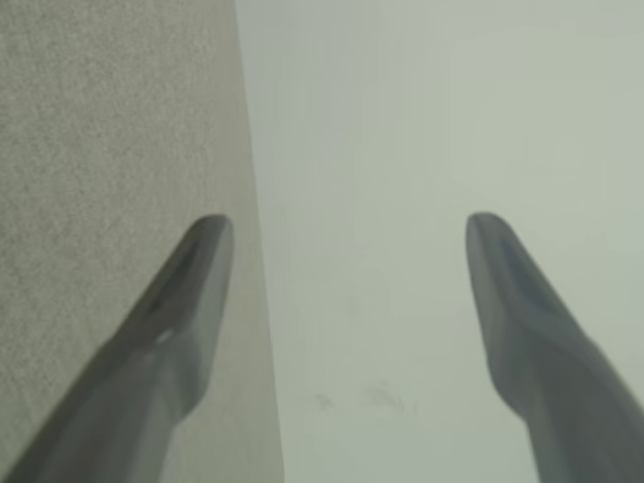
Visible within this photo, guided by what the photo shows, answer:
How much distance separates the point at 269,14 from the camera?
0.61 m

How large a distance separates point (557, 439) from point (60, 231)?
17.7 centimetres

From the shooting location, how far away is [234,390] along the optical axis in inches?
16.74

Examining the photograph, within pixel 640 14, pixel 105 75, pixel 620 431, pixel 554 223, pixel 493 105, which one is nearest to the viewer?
pixel 620 431

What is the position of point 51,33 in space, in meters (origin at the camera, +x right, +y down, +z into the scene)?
(-0.085, -0.066, 0.188)

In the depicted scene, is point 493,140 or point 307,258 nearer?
point 493,140

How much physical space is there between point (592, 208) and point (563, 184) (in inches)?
2.01

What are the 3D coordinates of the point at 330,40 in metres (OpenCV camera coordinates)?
(0.008, -0.215, 0.622)

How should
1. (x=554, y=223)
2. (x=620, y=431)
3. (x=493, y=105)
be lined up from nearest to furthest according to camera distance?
(x=620, y=431) < (x=493, y=105) < (x=554, y=223)

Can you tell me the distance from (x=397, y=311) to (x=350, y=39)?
39.4 cm

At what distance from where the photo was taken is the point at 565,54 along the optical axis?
59.3cm

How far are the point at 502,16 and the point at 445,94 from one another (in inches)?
4.04

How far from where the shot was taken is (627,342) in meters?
0.82

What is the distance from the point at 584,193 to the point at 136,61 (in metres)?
0.59

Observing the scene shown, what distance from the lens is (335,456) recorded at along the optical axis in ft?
3.54

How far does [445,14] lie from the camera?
1.922ft

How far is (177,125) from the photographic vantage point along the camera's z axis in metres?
0.29

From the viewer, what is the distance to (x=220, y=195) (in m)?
0.36

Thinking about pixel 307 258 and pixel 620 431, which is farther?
pixel 307 258

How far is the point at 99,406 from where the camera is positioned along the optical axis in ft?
0.24

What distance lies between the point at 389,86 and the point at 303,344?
434 mm

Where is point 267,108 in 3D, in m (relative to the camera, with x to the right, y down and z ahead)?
(-0.064, -0.154, 0.682)

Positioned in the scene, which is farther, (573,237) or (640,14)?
(573,237)
